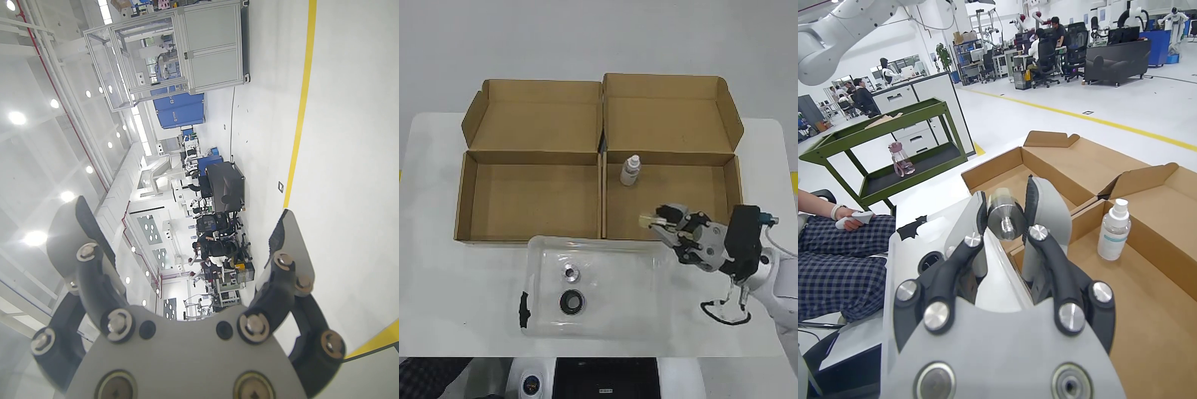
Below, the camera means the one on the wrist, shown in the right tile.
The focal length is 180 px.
The distance from the camera to the green cart at (879,132) is 84.3 cm.
The estimated depth of the bottle at (1113,232) from the camera is 26.3 cm.
For the bottle at (1113,232), the width is 4.0 cm.
